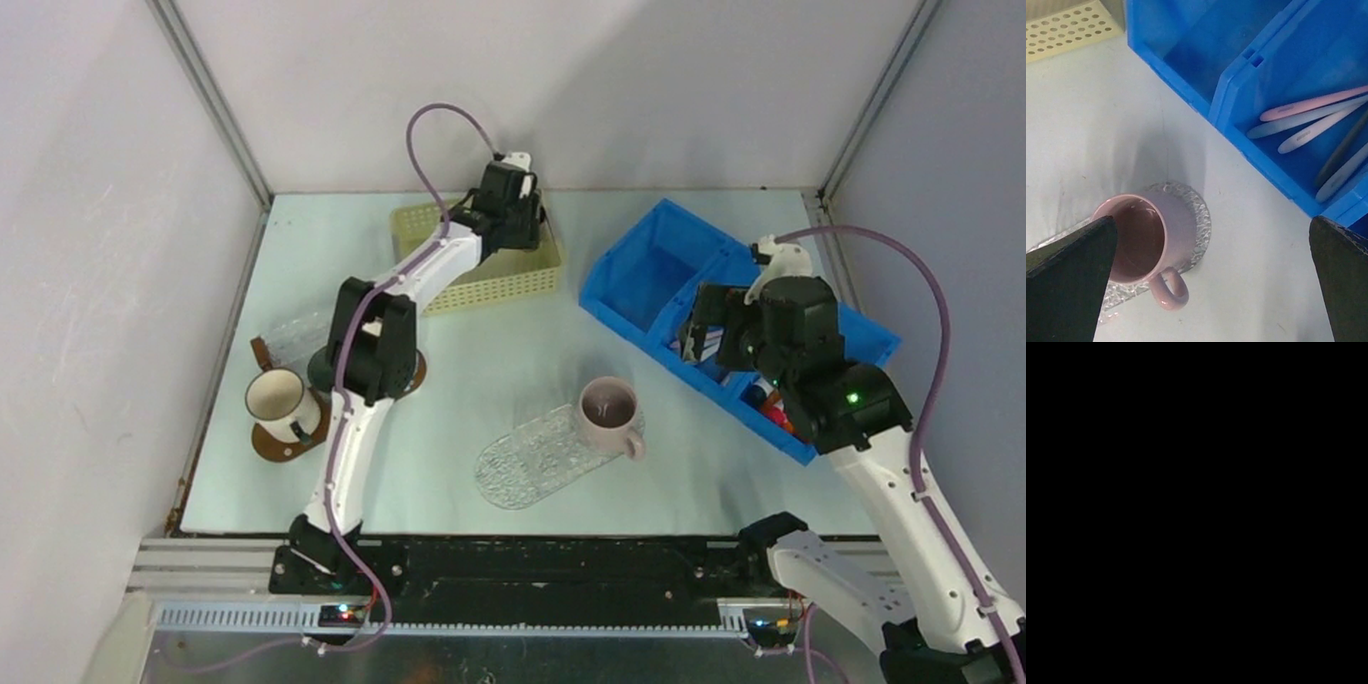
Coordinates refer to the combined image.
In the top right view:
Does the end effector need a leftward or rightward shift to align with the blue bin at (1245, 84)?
right
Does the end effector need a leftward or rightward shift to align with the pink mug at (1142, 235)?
left
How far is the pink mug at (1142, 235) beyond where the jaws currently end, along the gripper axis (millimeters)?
125 mm
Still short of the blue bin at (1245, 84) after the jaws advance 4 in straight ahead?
yes
